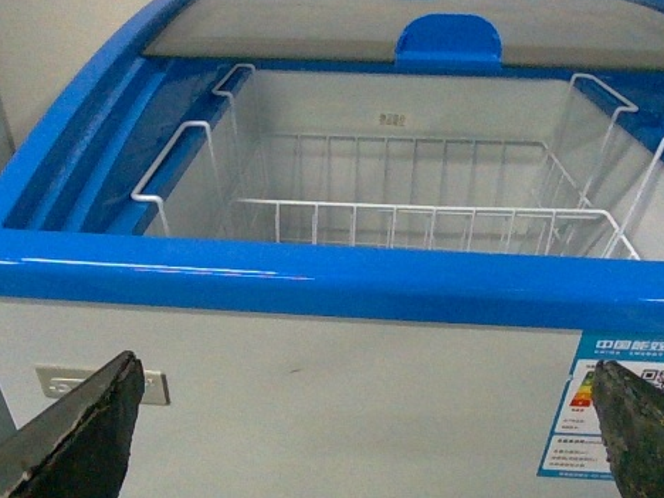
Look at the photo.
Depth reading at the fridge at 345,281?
I'd say 25.3 cm.

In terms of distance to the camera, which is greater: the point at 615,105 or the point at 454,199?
the point at 454,199

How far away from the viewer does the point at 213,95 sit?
The point at 213,95 sits about 58.1 cm away.

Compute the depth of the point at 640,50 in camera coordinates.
Somewhere near 46.6 cm.

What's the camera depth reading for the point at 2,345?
Roughly 29.0 cm.

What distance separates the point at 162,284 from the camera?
Somewhere near 26.0 cm.

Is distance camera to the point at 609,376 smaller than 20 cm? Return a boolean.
true

